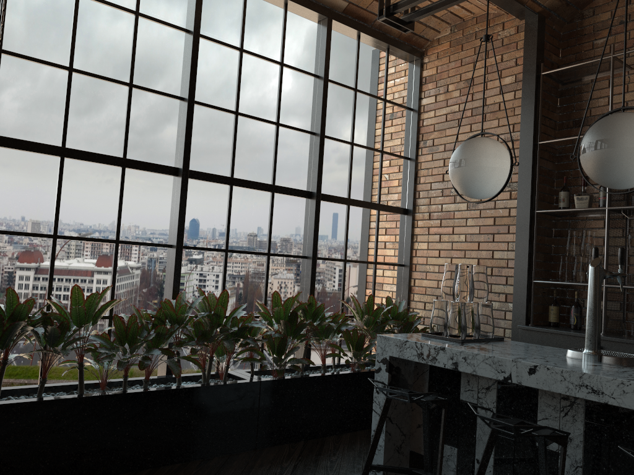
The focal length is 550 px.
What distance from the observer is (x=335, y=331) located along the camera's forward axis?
4.31 metres

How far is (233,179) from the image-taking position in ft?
13.9

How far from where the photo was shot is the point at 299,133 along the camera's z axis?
4.66 meters

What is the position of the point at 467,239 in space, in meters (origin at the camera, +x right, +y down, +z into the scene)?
(1.35, 0.02, 4.94)

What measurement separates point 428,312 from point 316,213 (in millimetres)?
1497

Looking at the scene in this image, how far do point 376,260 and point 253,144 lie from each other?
166 centimetres

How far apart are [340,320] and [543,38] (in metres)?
2.92

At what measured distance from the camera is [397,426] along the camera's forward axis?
9.76 ft

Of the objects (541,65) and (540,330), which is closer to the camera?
(540,330)

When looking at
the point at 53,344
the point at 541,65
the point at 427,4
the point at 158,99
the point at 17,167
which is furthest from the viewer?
the point at 427,4

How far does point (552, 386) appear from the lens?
2.23 m

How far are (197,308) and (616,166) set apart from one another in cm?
288

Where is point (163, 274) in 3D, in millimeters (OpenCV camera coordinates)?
(-1091, 261, 3893)

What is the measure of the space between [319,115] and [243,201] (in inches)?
41.8

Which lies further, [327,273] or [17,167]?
[327,273]

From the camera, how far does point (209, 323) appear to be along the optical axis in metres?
3.53

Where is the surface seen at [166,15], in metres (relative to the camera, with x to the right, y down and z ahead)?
(-1.08, -1.59, 3.92)

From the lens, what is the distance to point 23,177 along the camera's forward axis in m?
3.34

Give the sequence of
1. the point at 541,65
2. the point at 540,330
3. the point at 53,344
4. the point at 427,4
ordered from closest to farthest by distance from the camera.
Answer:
the point at 53,344 → the point at 540,330 → the point at 541,65 → the point at 427,4

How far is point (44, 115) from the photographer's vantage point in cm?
342

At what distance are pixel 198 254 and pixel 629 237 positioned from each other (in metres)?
3.13

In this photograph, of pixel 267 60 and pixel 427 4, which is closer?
pixel 267 60

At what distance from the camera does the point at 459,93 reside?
203 inches
